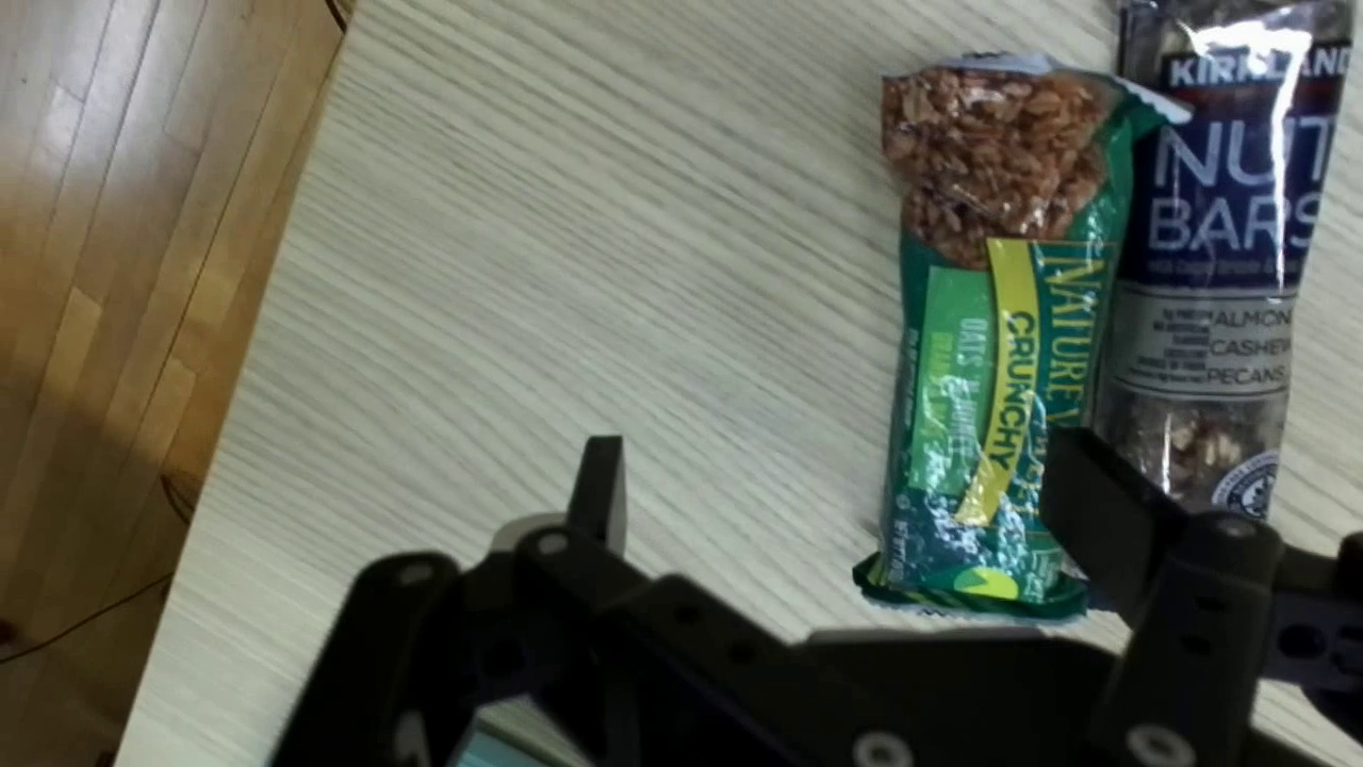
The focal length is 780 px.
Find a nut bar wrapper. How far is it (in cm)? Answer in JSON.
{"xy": [1015, 129], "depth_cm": 15.0}
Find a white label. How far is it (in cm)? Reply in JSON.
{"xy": [1199, 347], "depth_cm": 15.9}
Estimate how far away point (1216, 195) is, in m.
0.150
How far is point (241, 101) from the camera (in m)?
1.046
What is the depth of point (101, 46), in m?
1.058
